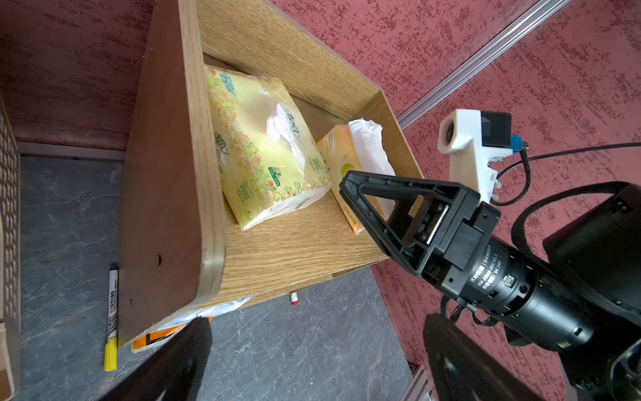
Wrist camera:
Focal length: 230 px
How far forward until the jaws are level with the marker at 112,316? 16.6cm
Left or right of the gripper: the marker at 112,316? left
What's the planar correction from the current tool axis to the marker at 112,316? left by 31.2cm, then down by 21.4cm
